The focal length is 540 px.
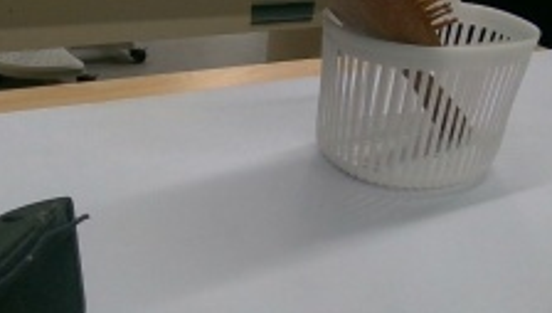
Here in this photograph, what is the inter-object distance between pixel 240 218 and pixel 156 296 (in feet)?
0.24

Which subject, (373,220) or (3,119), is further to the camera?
(3,119)

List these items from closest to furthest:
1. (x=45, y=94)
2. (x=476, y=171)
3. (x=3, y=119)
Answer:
(x=476, y=171)
(x=3, y=119)
(x=45, y=94)

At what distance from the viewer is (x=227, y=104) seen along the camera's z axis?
43.6cm

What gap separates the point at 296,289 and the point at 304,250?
0.03 m

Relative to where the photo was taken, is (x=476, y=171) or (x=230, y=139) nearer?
(x=476, y=171)

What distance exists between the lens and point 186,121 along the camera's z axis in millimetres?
399

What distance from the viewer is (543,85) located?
53.9 centimetres

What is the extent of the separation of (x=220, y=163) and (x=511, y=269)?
0.602 feet

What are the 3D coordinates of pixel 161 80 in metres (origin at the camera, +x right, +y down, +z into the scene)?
(-0.110, -0.073, 0.516)

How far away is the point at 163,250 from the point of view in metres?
0.27

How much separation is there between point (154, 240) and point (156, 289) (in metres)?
0.04

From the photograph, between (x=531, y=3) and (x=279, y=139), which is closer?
(x=279, y=139)

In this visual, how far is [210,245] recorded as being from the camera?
10.79 inches

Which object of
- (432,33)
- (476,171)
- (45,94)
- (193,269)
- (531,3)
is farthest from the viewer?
(531,3)

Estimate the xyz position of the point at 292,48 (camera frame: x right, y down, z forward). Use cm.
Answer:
(5.6, -38.6, 193.2)

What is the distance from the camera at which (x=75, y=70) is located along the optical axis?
1.85 m

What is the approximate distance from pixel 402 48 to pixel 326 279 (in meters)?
0.13

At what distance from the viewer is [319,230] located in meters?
0.29

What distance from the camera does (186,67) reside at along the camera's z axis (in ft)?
7.02

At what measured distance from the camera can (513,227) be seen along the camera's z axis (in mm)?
310

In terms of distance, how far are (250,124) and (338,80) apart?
0.345 ft

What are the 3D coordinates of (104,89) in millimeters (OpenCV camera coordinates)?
(-156, -60, 488)
